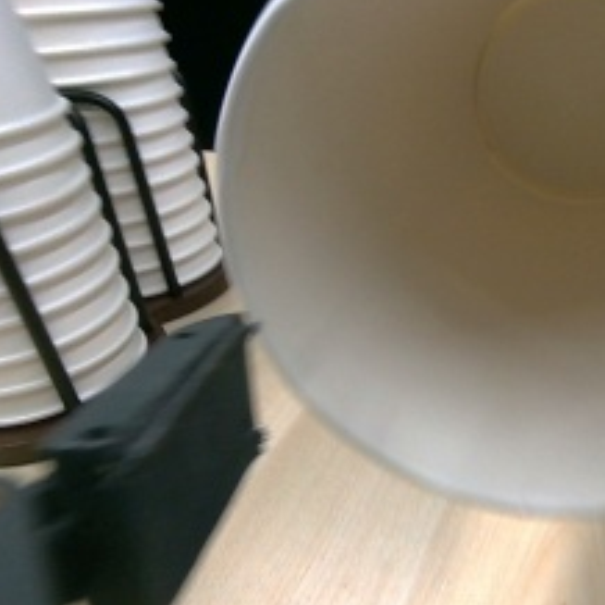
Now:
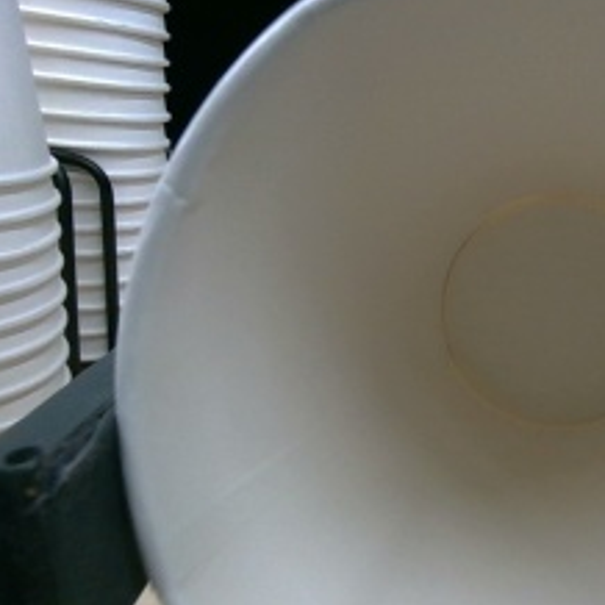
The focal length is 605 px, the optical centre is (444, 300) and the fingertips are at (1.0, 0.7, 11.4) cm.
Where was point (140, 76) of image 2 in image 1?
out of view
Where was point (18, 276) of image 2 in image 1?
[62, 220]
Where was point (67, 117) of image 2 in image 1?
[65, 54]
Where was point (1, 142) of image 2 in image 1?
[8, 90]
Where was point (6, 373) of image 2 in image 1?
[77, 314]
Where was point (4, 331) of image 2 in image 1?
[63, 275]
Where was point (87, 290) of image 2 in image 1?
[131, 227]
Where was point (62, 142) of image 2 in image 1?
[67, 81]
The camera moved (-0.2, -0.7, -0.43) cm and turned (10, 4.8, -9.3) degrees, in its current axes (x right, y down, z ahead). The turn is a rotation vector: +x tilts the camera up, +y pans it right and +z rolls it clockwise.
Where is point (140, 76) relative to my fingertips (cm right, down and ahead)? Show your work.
In image 1: out of view, so can't triangulate
Depth ≈ 29.4 cm
Right of the camera ≈ -15.0 cm
Down from the camera ≈ -11.0 cm
Offset = (right, down, depth) - fingertips = (-15.0, -11.0, 29.4) - (1.0, 0.7, 11.4) = (-16.0, -11.7, 18.0) cm
Would closing now pinch that exact spot? no
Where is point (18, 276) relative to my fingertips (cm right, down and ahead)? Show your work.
In image 1: (62, 220)
Lens distortion: small
Corrected for the turn = (62, 220) rotated by (-10, -4.8, 9.3) degrees = (5, 257)
Disparity in y = 257 - 276 = -19 px
Pixels from centre = 257 - 300 = -43 px
Depth = (focal length * move down - pixels from centre * move ahead) / disparity = (605 * (-0.7) - (-43) * (-0.43)) / (-19) = (-423.5 - 18.49) / (-19) = -441.99 / (-19) = 23.3 cm
Right of the camera ≈ -16.6 cm
Down from the camera ≈ -1.0 cm
Offset = (right, down, depth) - fingertips = (-16.6, -1.0, 23.3) - (1.0, 0.7, 11.4) = (-17.6, -1.7, 11.9) cm
Would closing now pinch that exact spot? no
